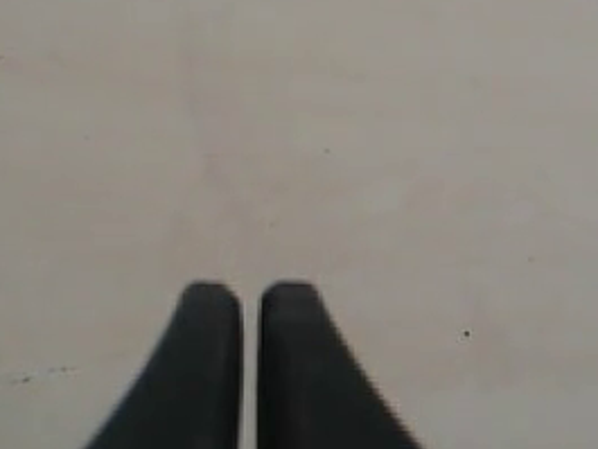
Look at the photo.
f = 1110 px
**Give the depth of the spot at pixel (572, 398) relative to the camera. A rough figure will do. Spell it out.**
Fifty centimetres.

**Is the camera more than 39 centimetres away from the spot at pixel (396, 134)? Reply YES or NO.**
YES.

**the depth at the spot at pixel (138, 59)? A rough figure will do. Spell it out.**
Fifty-four centimetres.

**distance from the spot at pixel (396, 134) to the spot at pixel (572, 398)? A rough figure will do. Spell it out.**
Fifteen centimetres.

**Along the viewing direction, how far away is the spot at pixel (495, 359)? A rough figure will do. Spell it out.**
Fifty centimetres.

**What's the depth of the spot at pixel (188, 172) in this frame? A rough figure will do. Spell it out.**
Fifty-one centimetres.

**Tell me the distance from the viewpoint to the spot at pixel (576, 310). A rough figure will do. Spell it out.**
Fifty-two centimetres.

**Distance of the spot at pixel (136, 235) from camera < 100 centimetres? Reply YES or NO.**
YES.

